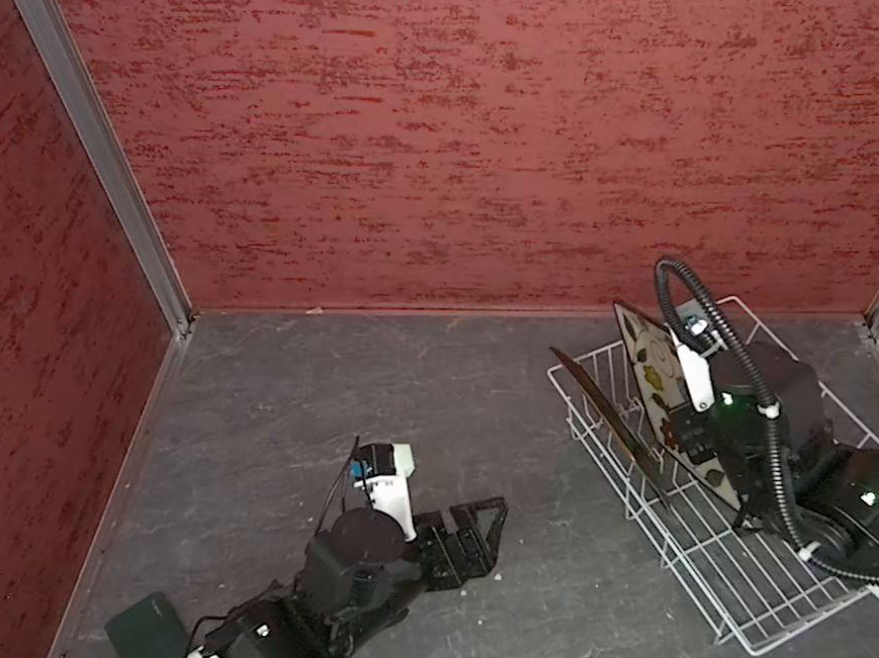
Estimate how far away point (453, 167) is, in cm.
105.2
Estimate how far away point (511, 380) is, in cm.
116.8
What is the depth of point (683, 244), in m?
1.172
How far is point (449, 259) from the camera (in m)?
1.191
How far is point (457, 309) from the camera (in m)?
1.289
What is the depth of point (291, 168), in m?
1.061
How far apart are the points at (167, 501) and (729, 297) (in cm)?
87.3
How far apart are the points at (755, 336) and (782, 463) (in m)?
0.648
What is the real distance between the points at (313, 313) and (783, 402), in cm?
94.9
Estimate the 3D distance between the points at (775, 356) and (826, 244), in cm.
77.1
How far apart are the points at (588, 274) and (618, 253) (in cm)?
6.1
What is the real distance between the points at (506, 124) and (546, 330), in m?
0.363
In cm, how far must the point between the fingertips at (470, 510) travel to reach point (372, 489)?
12.6
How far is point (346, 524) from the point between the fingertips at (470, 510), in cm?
21.0
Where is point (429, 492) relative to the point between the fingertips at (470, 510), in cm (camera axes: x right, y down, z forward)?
-6.9, 2.1, 27.1
